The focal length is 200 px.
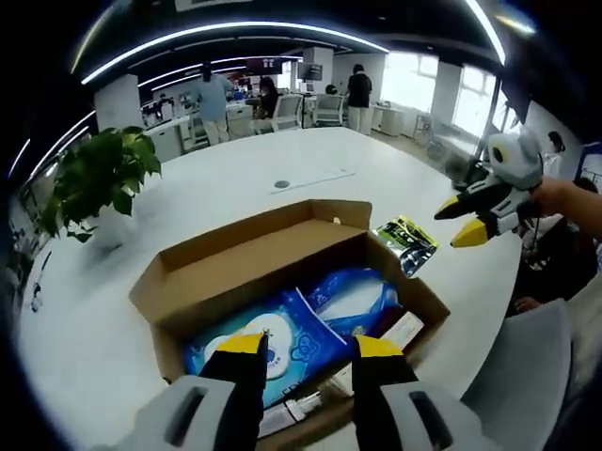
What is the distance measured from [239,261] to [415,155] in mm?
3747

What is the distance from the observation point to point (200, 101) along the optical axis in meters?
1.69

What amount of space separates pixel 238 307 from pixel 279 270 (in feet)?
0.22

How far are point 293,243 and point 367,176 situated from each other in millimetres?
422

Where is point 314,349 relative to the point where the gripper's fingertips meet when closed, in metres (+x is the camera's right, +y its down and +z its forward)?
(0.007, 0.061, 0.064)

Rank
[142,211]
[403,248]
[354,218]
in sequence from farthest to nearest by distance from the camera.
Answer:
1. [142,211]
2. [403,248]
3. [354,218]

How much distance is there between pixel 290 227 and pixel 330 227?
0.09 meters

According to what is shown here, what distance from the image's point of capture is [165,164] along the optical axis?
67.6 centimetres

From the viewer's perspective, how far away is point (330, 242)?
243 mm

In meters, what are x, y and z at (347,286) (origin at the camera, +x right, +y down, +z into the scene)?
(0.047, 0.053, 0.244)

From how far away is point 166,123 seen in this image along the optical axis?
210.9cm

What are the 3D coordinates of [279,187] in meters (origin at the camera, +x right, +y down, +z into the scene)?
(-0.079, -0.149, 0.501)

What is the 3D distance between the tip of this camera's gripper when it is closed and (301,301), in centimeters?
9.6

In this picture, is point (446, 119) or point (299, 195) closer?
point (299, 195)

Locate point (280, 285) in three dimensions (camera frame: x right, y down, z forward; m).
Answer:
(-0.034, 0.047, 0.225)

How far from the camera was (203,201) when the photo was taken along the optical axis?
45.6 cm

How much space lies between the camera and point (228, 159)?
2.158 ft

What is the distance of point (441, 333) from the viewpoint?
0.24 metres

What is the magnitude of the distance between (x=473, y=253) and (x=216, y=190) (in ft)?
2.28

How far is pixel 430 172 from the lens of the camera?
68.1cm

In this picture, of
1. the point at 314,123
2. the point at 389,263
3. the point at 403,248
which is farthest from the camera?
the point at 314,123

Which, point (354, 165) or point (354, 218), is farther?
point (354, 165)

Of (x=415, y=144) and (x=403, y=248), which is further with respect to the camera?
(x=415, y=144)

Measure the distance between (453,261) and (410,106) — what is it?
4751mm

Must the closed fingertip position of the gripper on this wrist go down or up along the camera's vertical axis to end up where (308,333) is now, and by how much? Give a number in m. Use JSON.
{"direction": "down", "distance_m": 0.047}

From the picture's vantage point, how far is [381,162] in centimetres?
68.6

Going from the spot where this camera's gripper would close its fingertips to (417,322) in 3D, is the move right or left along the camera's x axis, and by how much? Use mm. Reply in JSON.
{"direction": "right", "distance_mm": 125}
